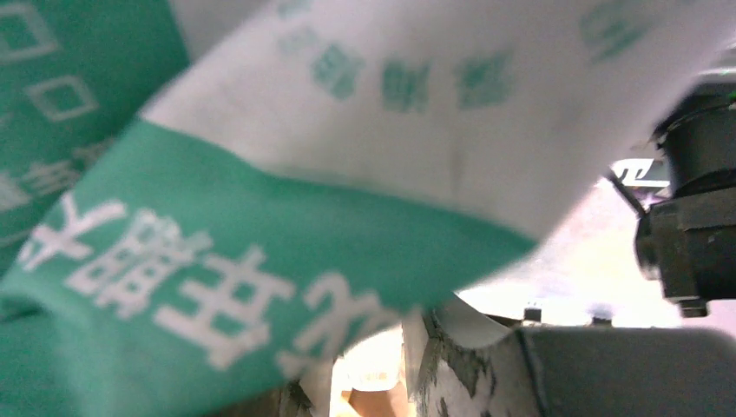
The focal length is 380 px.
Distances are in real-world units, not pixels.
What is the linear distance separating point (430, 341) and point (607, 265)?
51.3 centimetres

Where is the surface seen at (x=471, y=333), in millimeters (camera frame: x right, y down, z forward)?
(19, 23, 71)

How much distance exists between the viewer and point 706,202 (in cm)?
21.0

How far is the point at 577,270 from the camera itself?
521 millimetres

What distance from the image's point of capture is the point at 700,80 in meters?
0.251

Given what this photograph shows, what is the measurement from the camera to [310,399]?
8.2 cm

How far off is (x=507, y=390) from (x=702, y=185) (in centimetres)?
28.0

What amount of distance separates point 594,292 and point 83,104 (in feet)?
2.103

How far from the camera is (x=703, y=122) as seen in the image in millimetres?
250

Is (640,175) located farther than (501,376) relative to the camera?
Yes

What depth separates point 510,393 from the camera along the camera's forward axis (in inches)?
1.59

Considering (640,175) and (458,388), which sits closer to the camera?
(458,388)

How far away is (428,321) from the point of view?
0.084 meters

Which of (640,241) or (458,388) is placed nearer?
(458,388)

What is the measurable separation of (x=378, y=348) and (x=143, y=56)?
0.107 meters

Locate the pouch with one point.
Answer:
(217,243)

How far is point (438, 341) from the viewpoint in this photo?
0.207ft

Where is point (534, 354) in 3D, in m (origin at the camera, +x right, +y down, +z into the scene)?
(0.015, 0.013, 0.034)
